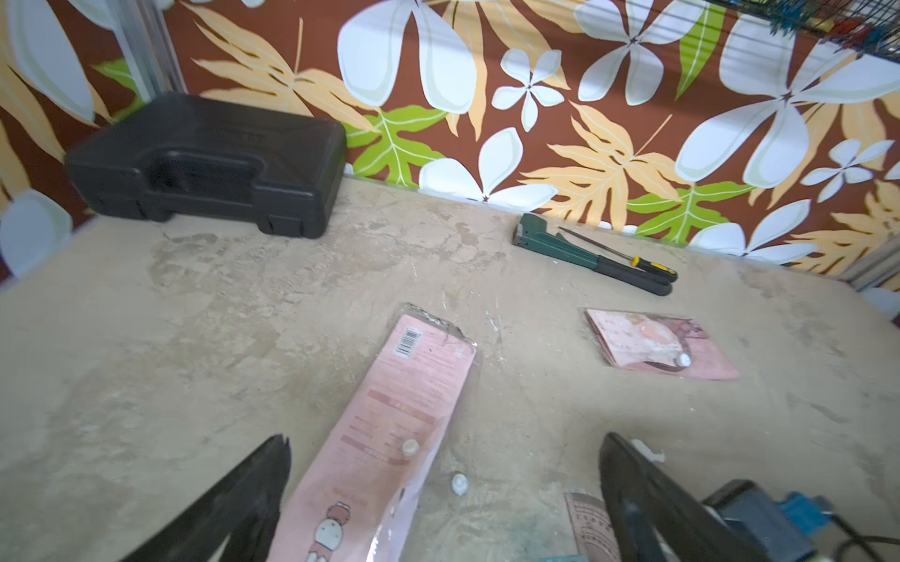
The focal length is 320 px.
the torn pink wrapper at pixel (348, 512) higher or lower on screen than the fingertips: lower
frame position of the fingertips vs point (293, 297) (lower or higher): lower
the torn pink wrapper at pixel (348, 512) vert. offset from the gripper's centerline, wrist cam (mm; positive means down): +135
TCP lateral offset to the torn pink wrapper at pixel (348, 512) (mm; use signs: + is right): -65
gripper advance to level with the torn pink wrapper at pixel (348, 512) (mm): 57
